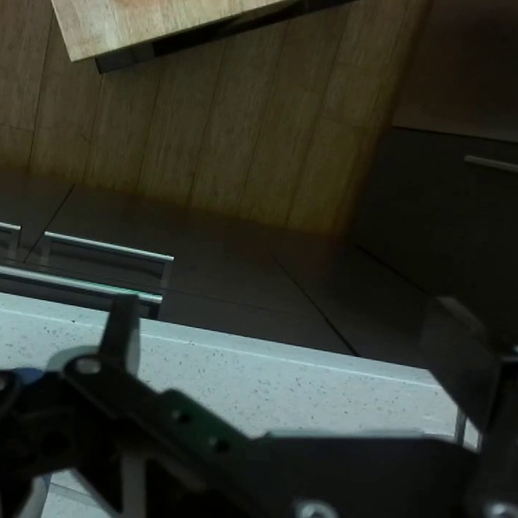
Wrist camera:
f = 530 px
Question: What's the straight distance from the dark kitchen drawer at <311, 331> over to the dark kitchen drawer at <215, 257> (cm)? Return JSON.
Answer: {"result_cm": 28.1}

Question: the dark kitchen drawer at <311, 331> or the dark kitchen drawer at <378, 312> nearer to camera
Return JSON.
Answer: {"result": "dark kitchen drawer at <311, 331>"}

